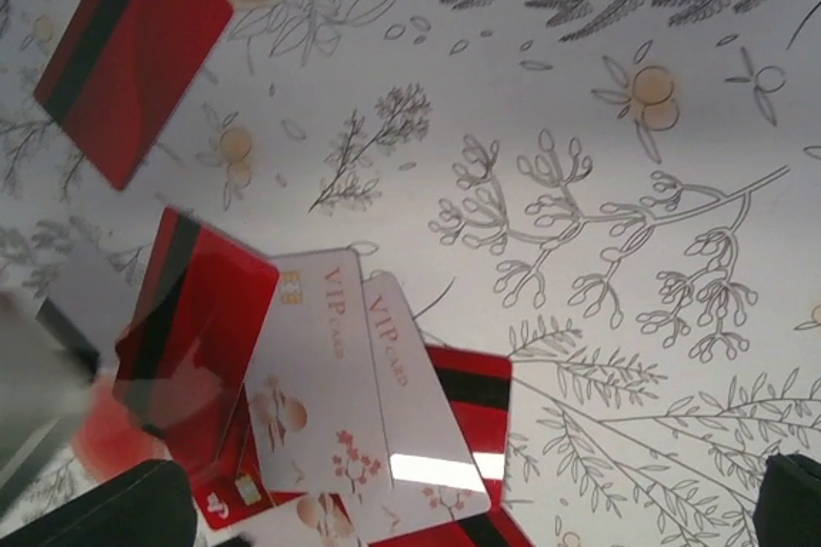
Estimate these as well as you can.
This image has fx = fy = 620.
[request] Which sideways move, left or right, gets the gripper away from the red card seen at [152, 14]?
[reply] Right
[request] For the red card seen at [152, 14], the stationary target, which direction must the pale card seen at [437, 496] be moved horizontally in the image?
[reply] Left
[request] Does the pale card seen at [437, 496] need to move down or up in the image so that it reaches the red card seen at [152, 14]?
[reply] Up
